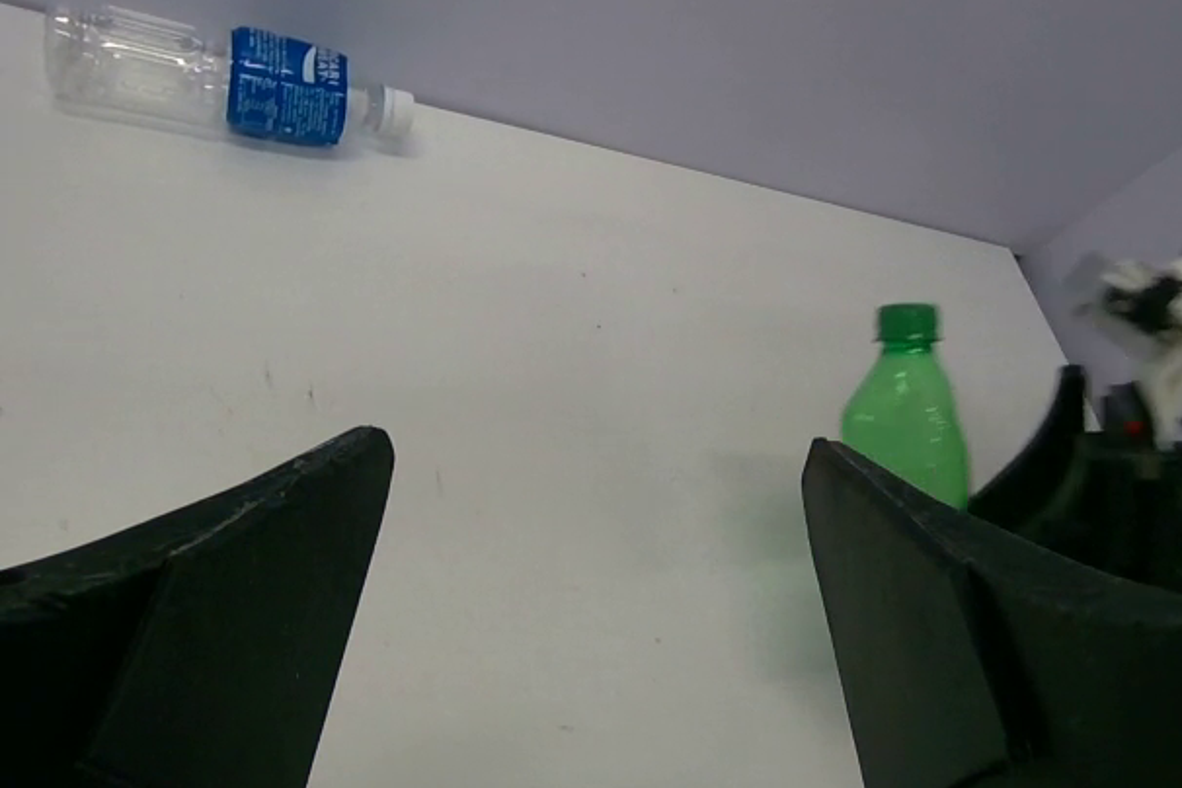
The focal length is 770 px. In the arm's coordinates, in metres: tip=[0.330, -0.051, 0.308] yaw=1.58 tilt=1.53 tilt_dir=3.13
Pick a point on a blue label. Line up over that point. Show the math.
Blue label: pixel (287, 84)
Going straight down, the gripper lands at: (333, 733)
Gap right in the picture ≈ -0.120 m
Gap up in the picture ≈ 0.351 m
Picture right, in the arm's axes = (cos(yaw), sin(yaw)) = (cos(1.58), sin(1.58)) = (-0.009, 1.000)
Picture up, in the arm's axes = (-sin(yaw), cos(yaw)) = (-1.000, -0.009)
Move = gap right · picture right + gap up · picture up = -0.120 · (-0.009, 1.000) + 0.351 · (-1.000, -0.009) = (-0.350, -0.123) m
Target = tip + move = (0.330, -0.051) + (-0.350, -0.123) = (-0.020, -0.174) m
Length of the move = √((-0.350)² + (-0.123)²) = 0.371 m
Lined up to begin with (within 0.02 m)? 0.371 ≥ 0.02, so no
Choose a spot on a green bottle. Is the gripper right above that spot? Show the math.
Green bottle: pixel (900, 422)
Going straight down, the gripper lands at: (333, 733)
Gap right in the picture ≈ 0.206 m
Gap up in the picture ≈ 0.125 m
Picture right, in the arm's axes = (cos(yaw), sin(yaw)) = (cos(1.58), sin(1.58)) = (-0.009, 1.000)
Picture up, in the arm's axes = (-sin(yaw), cos(yaw)) = (-1.000, -0.009)
Move = gap right · picture right + gap up · picture up = 0.206 · (-0.009, 1.000) + 0.125 · (-1.000, -0.009) = (-0.127, 0.205) m
Target = tip + move = (0.330, -0.051) + (-0.127, 0.205) = (0.203, 0.154) m
Length of the move = √((-0.127)² + 0.205²) = 0.241 m
Lined up (within 0.02 m)? 0.241 ≥ 0.02, so no
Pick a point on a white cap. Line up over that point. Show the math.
White cap: pixel (396, 104)
Going straight down, the gripper lands at: (333, 733)
Gap right in the picture ≈ -0.054 m (measured parallel to the ground, though from here the point appears right of the landing spot)
Gap up in the picture ≈ 0.382 m
Picture right, in the arm's axes = (cos(yaw), sin(yaw)) = (cos(1.58), sin(1.58)) = (-0.009, 1.000)
Picture up, in the arm's axes = (-sin(yaw), cos(yaw)) = (-1.000, -0.009)
Move = gap right · picture right + gap up · picture up = -0.054 · (-0.009, 1.000) + 0.382 · (-1.000, -0.009) = (-0.382, -0.057) m
Target = tip + move = (0.330, -0.051) + (-0.382, -0.057) = (-0.052, -0.108) m
Length of the move = √((-0.382)² + (-0.057)²) = 0.386 m
Lined up to begin with (within 0.02 m)? 0.386 ≥ 0.02, so no
